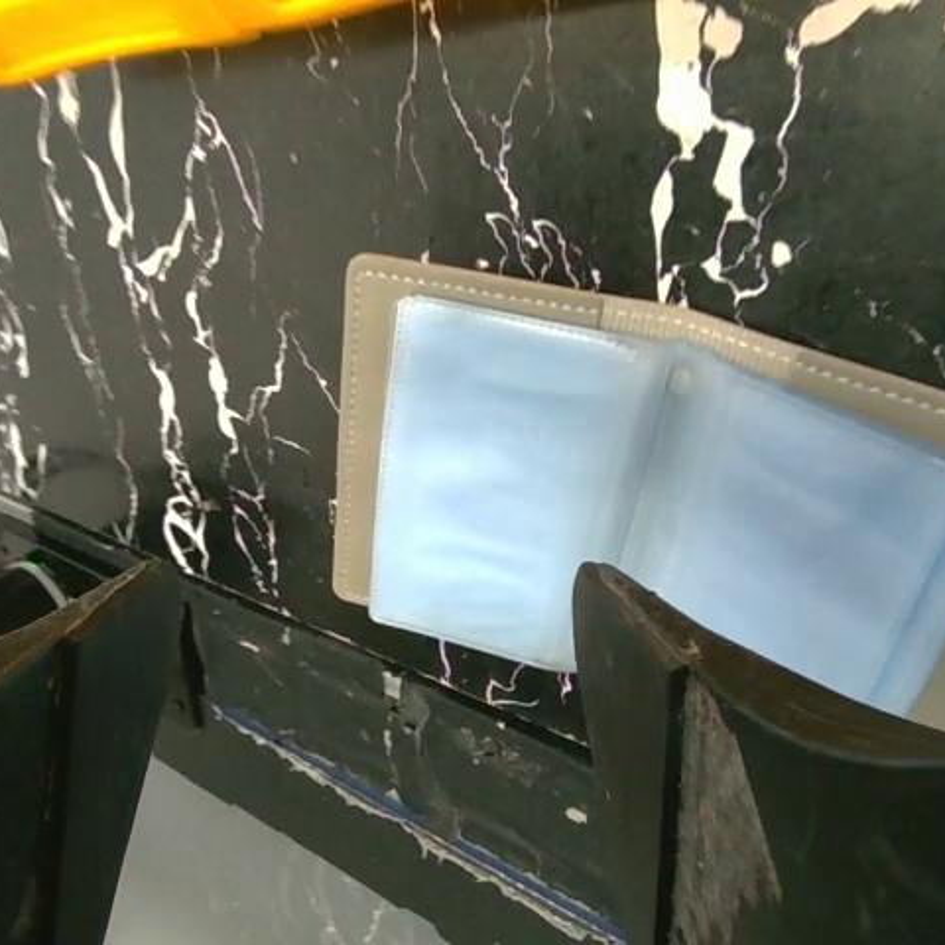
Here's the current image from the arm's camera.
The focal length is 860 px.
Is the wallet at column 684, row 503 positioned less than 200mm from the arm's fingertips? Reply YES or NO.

YES

